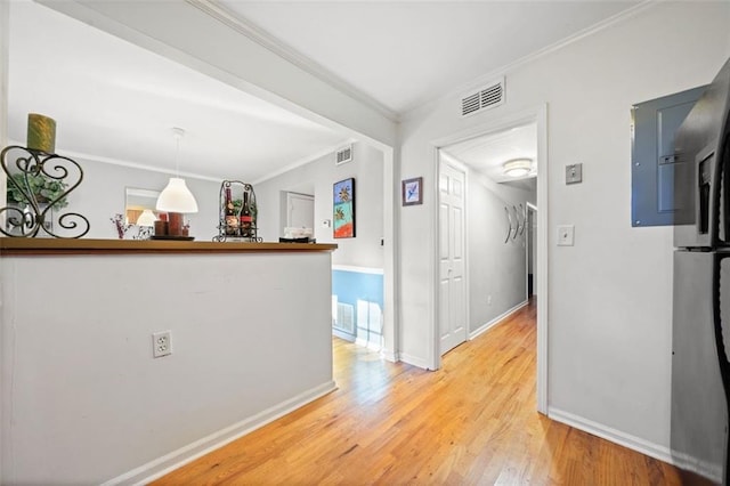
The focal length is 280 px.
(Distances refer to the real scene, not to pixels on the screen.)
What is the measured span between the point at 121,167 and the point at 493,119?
195 inches

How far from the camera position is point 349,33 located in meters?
1.67

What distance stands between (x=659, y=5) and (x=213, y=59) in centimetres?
235

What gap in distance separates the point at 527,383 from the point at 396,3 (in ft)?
8.85

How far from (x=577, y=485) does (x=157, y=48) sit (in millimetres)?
2849

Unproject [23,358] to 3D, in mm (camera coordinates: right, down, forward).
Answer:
(-1252, 424, 1012)

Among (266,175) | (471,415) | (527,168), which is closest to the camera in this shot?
(471,415)

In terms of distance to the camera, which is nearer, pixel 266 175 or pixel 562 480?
pixel 562 480

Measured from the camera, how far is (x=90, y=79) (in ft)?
6.76

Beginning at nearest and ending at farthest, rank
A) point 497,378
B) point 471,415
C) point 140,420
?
point 140,420 → point 471,415 → point 497,378

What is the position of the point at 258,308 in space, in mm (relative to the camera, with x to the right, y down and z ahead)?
(-653, 402, 1689)

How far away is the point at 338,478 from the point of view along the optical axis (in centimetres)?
129

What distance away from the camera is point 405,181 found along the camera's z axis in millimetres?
2594

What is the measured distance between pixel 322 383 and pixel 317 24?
2342mm

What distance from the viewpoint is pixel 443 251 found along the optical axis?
279 centimetres

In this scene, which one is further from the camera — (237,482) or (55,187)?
(55,187)

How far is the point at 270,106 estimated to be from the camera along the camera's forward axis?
247 cm

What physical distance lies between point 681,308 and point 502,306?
3.01 meters

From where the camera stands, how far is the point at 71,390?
1.10 m

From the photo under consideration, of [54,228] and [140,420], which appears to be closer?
[140,420]

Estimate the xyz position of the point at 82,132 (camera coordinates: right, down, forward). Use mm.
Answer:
(-3091, -1205, 3021)

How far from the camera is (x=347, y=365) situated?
2545 mm

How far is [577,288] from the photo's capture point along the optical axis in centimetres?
165
